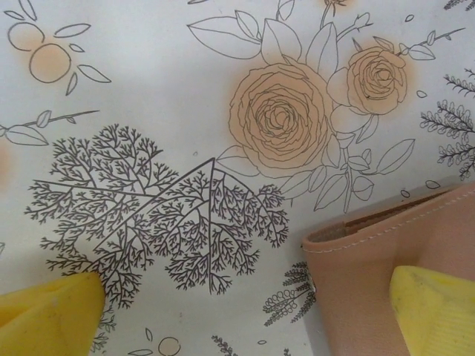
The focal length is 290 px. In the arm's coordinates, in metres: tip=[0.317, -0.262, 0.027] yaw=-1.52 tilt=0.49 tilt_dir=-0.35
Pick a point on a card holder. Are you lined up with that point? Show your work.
Card holder: pixel (371, 259)
Going straight down, the gripper lands at: (239, 273)
Offset right in the image ≈ 0.042 m
Offset up in the image ≈ 0.006 m
Image right, in the arm's axes = (cos(yaw), sin(yaw)) = (cos(-1.52), sin(-1.52)) = (0.051, -0.999)
Image up, in the arm's axes = (-sin(yaw), cos(yaw)) = (0.999, 0.051)
Move = offset right * image right + offset up * image up = 0.042 * (0.051, -0.999) + 0.006 * (0.999, 0.051) = (0.008, -0.042) m
Target = tip + move = (0.317, -0.262) + (0.008, -0.042) = (0.325, -0.304) m
Length of the move = sqrt(0.008^2 + (-0.042)^2) = 0.043 m
Lined up (within 0.02 m)? 0.043 >= 0.02, so no
